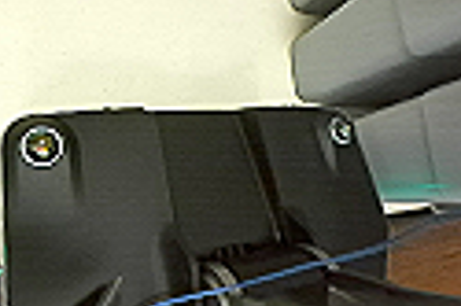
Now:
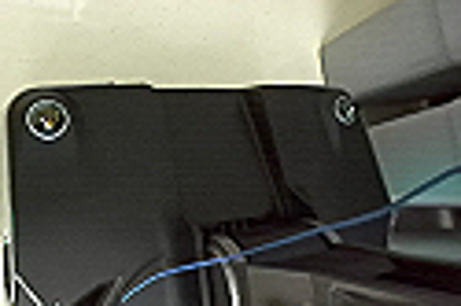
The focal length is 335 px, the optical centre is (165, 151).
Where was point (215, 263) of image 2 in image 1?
[211, 296]
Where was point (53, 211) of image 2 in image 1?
[47, 241]
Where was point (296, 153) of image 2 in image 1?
[293, 175]
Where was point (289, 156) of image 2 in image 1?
[285, 179]
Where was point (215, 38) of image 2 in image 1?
[211, 57]
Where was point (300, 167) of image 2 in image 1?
[297, 190]
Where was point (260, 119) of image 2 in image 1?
[255, 142]
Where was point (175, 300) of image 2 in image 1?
out of view
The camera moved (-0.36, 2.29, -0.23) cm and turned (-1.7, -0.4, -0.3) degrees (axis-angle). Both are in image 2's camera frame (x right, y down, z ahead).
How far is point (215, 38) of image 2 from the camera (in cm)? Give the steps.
Same point in image 1: (211, 57)
Lens distortion: small
With the camera's turn undone = (211, 57) rotated by (1.7, 0.4, 0.3) degrees = (214, 46)
Parallax in y = 46 − 38 = 8 px, too small to triangulate
Depth by eye ≈ 92.6 cm
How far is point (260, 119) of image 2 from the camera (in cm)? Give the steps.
Same point in image 1: (255, 142)
Lens distortion: small
With the camera's turn undone = (255, 142) rotated by (1.7, 0.4, 0.3) degrees = (258, 132)
Parallax in y = 132 − 119 = 13 px
Pixels from centre = 132 − 151 = -19 px
Depth = (focal length × move down − pixels from centre × move ahead) / parallax = (335 × 2.29 − (-19) × (-0.23)) / 13 = (767.15 − 4.37) / 13 = 762.78 / 13 = 58.7 cm
